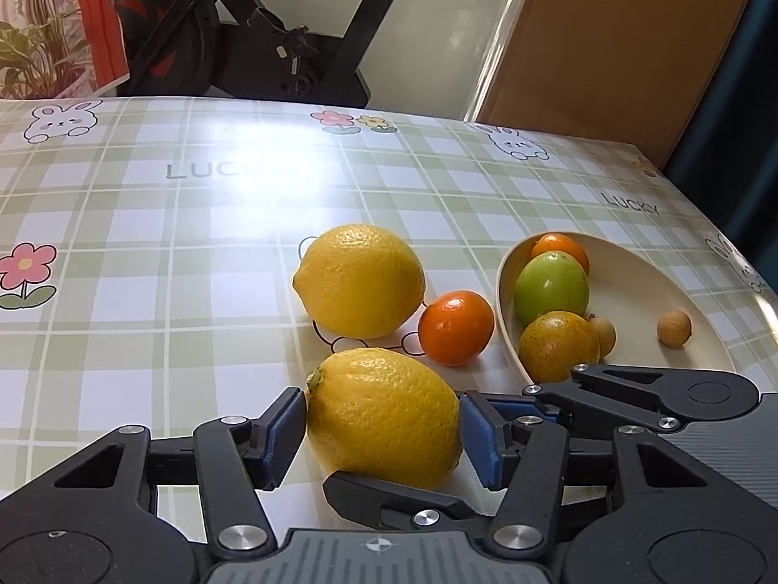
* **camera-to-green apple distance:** 245 millimetres
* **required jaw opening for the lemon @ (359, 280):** 59 millimetres
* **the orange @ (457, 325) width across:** 40 millimetres
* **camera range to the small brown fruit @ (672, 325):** 281 millimetres
